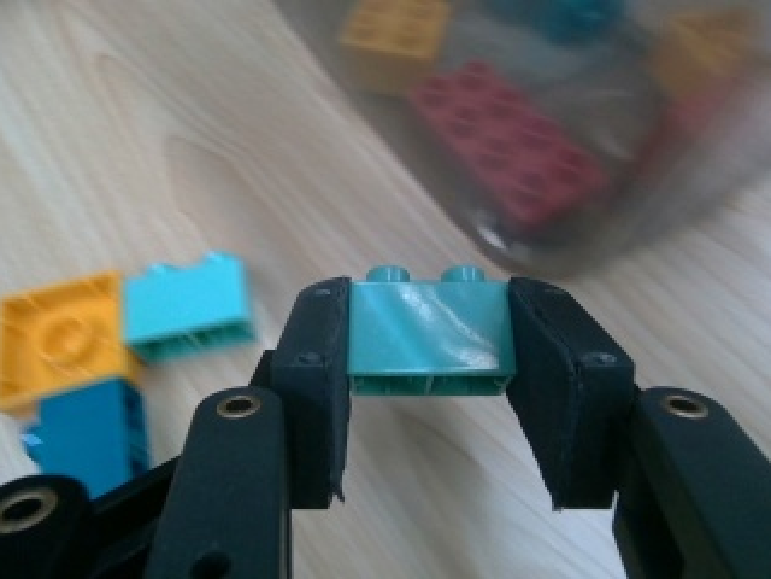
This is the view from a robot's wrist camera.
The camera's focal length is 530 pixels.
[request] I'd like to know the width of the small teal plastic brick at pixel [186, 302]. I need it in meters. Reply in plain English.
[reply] The width across the small teal plastic brick at pixel [186, 302] works out to 0.022 m.
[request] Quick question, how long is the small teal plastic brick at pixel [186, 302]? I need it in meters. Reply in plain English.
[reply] In the real world, the longest dimension of the small teal plastic brick at pixel [186, 302] is about 0.032 m.
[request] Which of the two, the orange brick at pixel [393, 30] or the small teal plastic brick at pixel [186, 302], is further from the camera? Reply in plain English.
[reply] Between the orange brick at pixel [393, 30] and the small teal plastic brick at pixel [186, 302], the more distant from the lens is the orange brick.
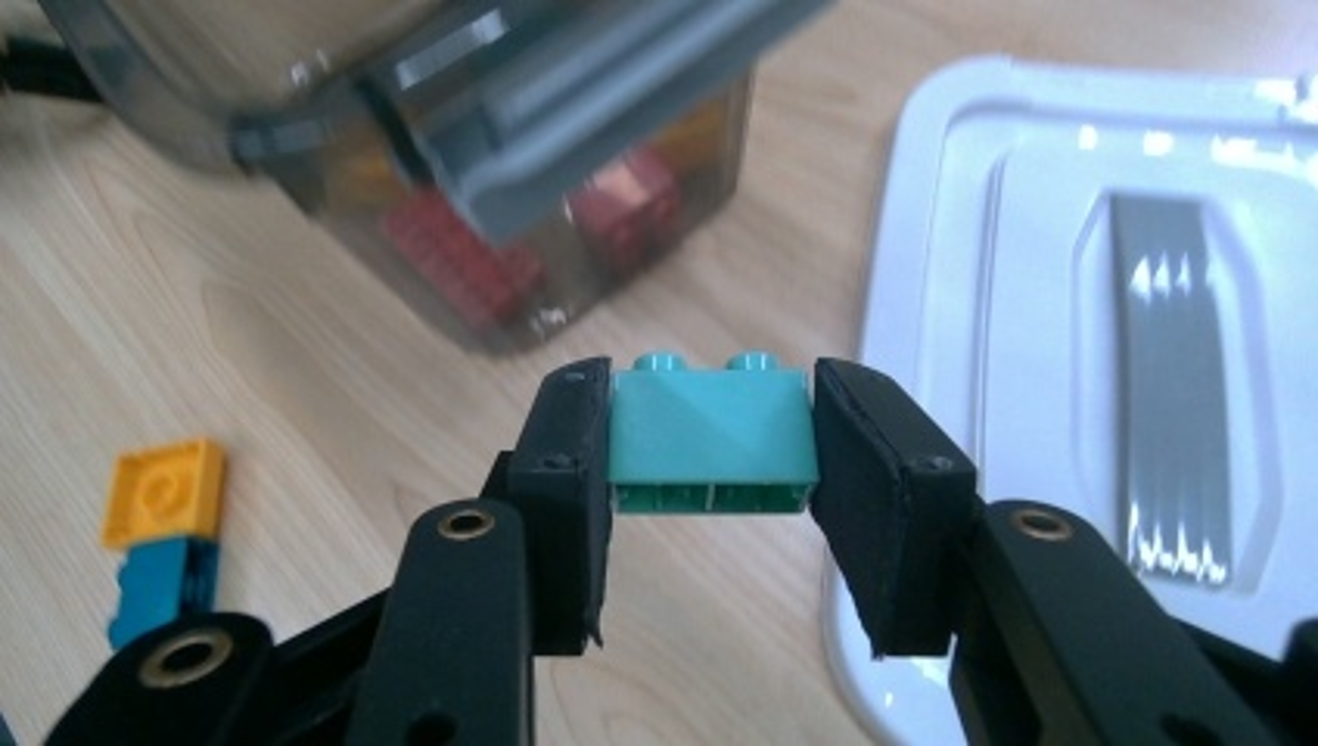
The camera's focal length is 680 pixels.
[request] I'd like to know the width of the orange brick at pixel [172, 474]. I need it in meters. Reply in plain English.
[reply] The width across the orange brick at pixel [172, 474] works out to 0.034 m.
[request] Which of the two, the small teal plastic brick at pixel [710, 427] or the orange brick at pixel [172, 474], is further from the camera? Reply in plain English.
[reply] Between the small teal plastic brick at pixel [710, 427] and the orange brick at pixel [172, 474], the more distant from the lens is the orange brick.
